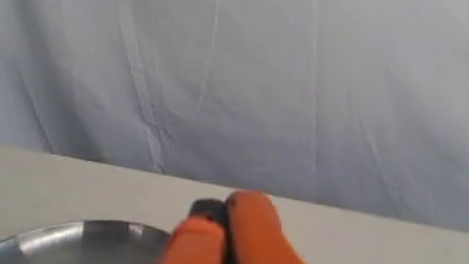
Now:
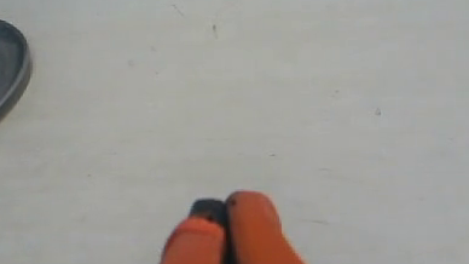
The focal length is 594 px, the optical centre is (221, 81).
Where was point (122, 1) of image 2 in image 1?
[310, 259]
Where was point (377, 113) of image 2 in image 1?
out of view
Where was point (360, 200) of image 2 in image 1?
out of view
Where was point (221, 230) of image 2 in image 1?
on the gripper
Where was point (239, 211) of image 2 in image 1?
on the gripper
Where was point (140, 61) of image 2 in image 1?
out of view
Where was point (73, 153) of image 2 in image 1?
out of view
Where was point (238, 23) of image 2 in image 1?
out of view
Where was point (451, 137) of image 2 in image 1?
out of view
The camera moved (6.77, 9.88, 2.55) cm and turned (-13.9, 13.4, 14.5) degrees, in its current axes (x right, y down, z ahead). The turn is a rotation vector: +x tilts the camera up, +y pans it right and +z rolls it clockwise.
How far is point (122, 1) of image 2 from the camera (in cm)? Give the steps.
Same point in image 1: (310, 259)
Lens distortion: small
Without the rotation = (310, 259) rotated by (13.9, -13.4, -14.5) degrees = (192, 100)
Parallax in y = 100 - 1 = 99 px
Pixels from centre = 100 - 81 = 19 px
Depth = (focal length * move down - pixels from centre * move ahead) / parallax = (594 * 9.88 - 19 * 2.55) / 99 = (5868.72 - 48.45) / 99 = 5820.27 / 99 = 58.8 cm
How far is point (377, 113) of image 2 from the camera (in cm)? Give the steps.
Same point in image 1: out of view, so can't triangulate
Depth by eye ~ 39.5 cm
